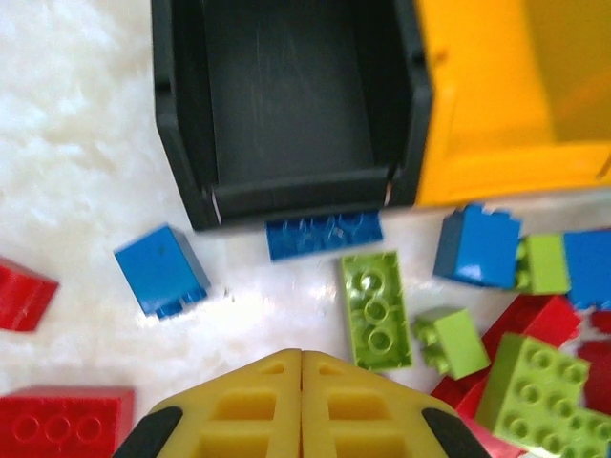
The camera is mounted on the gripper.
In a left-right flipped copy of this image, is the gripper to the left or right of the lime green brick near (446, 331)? right
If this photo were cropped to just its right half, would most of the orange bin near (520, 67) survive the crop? yes
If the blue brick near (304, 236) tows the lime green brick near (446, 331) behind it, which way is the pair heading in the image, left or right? left
